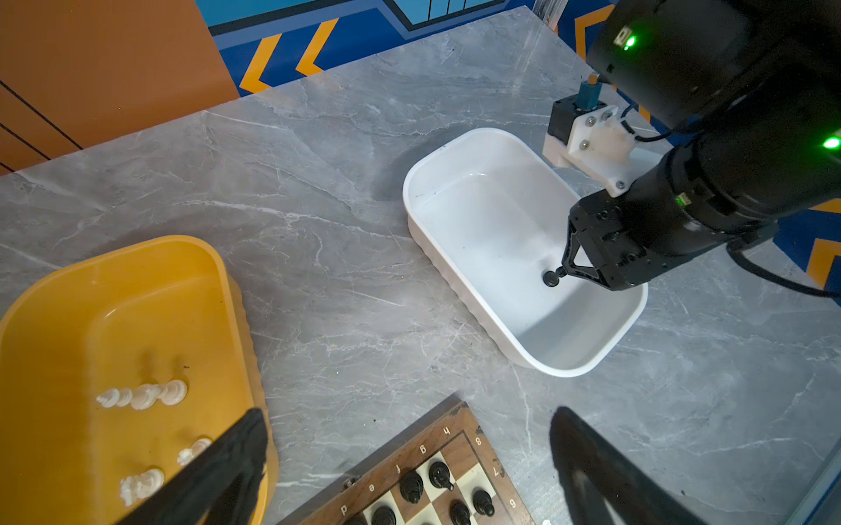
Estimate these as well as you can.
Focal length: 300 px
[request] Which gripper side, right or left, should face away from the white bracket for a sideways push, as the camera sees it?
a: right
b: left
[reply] b
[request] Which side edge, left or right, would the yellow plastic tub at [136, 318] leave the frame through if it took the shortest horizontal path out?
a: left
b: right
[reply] a
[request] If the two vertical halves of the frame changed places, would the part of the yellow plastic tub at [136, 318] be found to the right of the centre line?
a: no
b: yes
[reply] b
